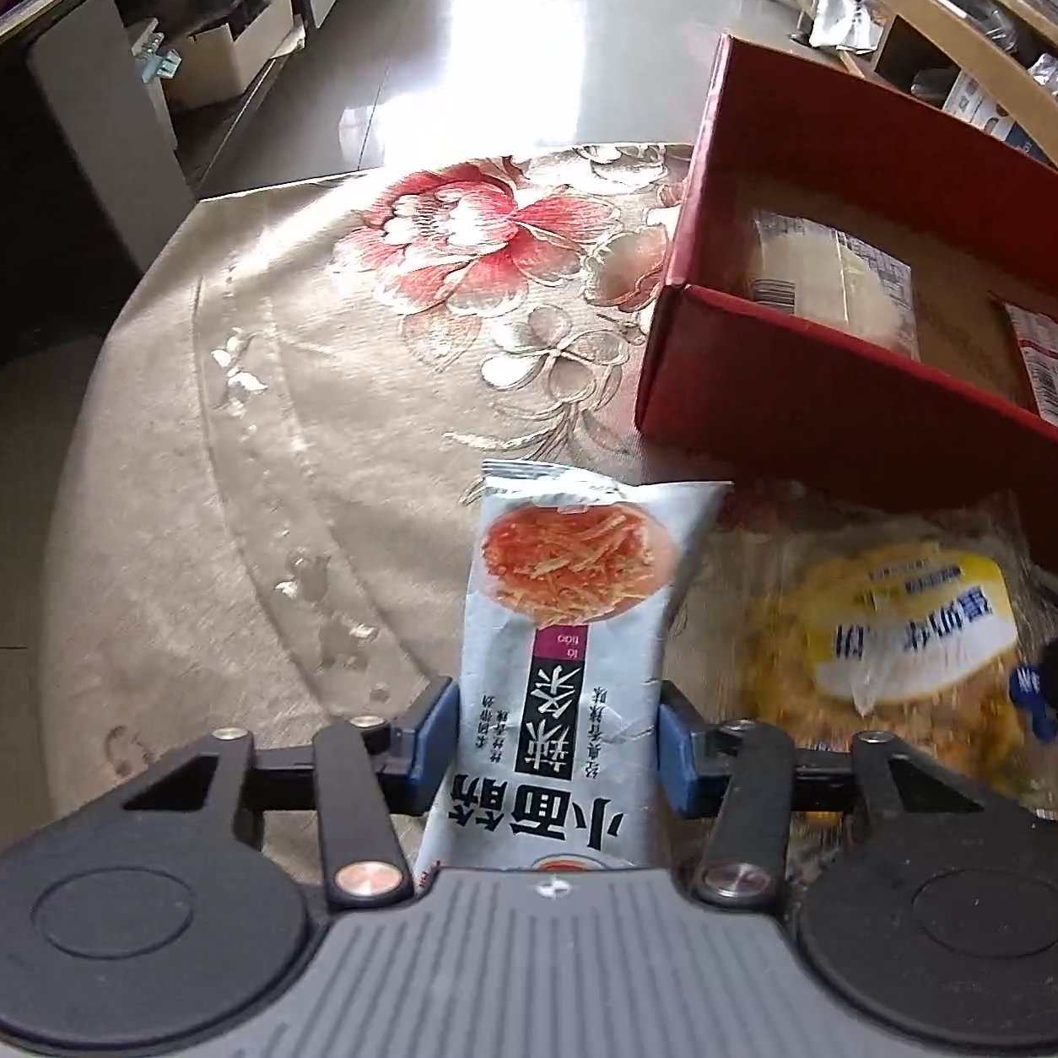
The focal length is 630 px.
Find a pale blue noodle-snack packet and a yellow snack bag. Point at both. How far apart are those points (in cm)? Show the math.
Pale blue noodle-snack packet: pixel (571, 569), depth ≈ 13.9 cm
Yellow snack bag: pixel (909, 636), depth ≈ 13.1 cm
Offset in the image plane ≈ 8.2 cm
Depth offset = 13.9 − 13.1 = 0.8 cm
Distance = √(offset in the image plane² + depth offset²) = √(8.2² + 0.8²) = 8.2 cm
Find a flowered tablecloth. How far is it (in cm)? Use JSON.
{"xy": [480, 223], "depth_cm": 22.7}
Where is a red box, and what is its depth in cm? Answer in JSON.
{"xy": [841, 401], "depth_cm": 14.7}
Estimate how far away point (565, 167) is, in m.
0.242
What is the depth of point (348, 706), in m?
0.162
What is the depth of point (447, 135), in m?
0.666
